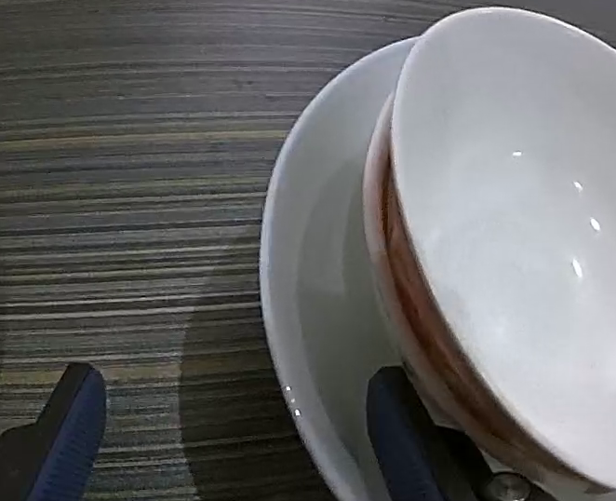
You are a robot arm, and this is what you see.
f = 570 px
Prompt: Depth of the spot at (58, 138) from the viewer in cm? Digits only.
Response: 17.2

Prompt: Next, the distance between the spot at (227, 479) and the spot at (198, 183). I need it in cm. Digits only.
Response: 9.0

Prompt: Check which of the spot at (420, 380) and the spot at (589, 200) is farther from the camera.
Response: spot at (589, 200)

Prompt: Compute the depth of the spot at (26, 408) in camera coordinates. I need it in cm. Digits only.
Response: 13.4

